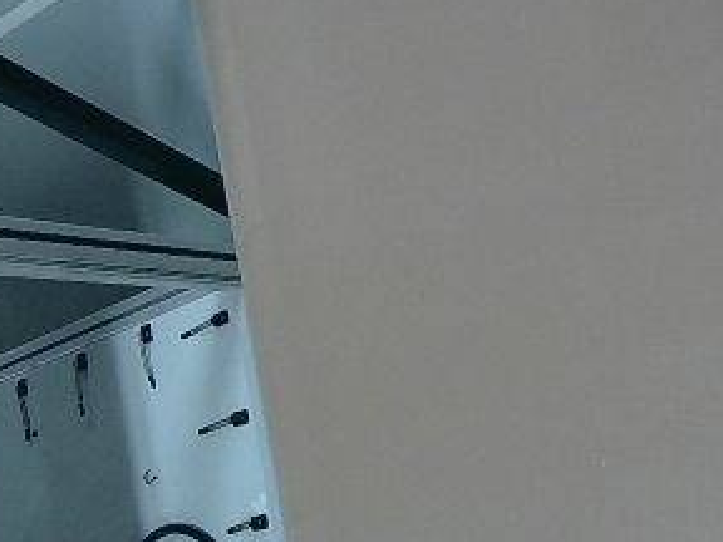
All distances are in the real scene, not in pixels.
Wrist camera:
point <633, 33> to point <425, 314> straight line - 15.2 centimetres
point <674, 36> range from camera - 46.2 centimetres
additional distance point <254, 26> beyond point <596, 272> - 14.9 centimetres
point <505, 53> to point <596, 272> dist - 11.2 centimetres
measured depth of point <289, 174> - 58.2 centimetres
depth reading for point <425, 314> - 51.7 centimetres
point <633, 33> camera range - 47.5 centimetres
